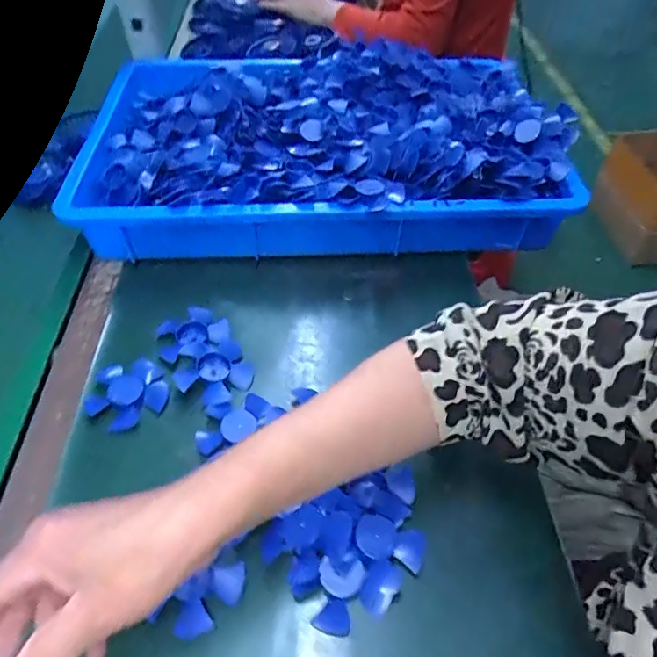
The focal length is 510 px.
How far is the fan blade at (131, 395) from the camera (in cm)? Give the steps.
Edges: (85, 398), (169, 398)
Actual size ≈ 7.7 cm
Size in pixels = 169 - 85 = 84 px
Depth = focal length · actual size / size in pixels = 510 · 7.7 / 84 = 46.8 cm
